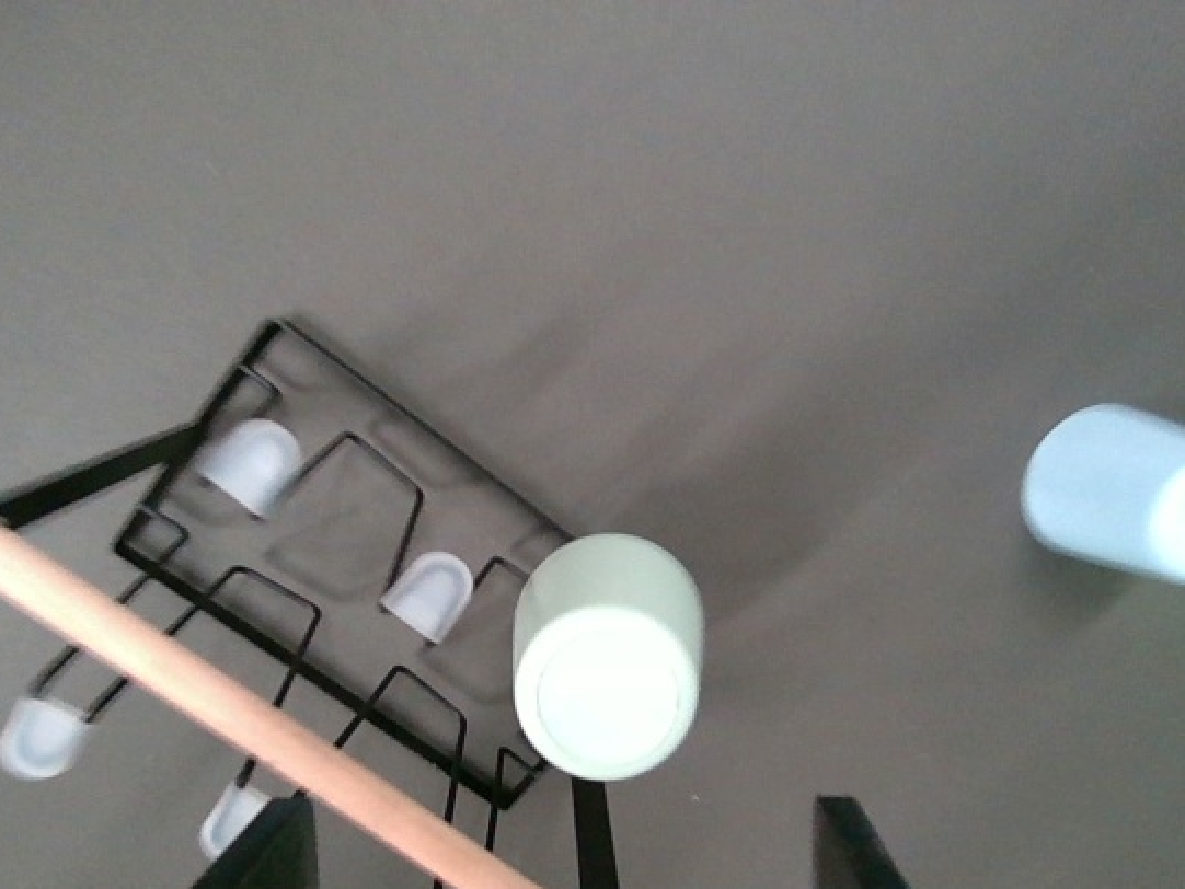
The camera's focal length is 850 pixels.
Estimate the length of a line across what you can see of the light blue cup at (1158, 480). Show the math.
True size ~ 7.1 cm
Edge pixels: (1128, 571), (1177, 423)
Size in the image = sqrt((1177 - 1128)**2 + (571 - 423)**2) = 156 px
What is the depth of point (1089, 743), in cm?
47.1
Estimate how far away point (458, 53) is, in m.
0.35
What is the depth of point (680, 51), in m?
0.36
